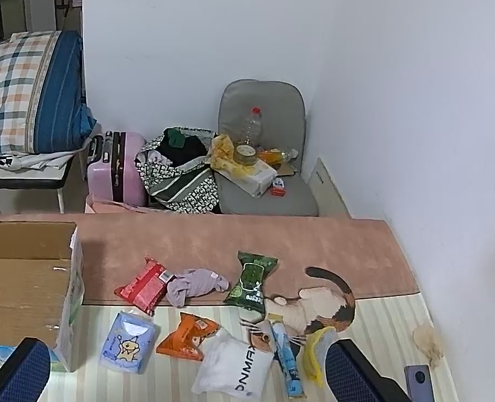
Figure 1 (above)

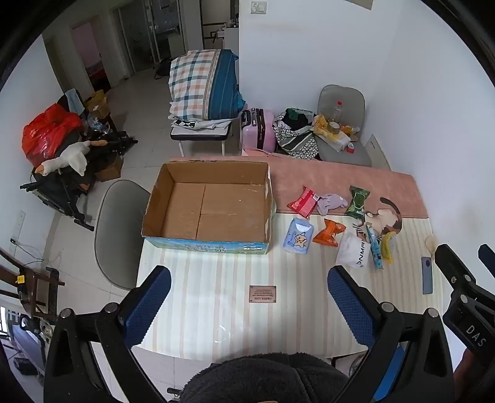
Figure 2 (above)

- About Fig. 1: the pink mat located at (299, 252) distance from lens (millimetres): 720
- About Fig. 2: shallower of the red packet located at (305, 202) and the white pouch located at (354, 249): white pouch
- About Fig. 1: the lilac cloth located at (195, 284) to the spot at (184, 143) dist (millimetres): 867
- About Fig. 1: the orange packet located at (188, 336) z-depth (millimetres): 484
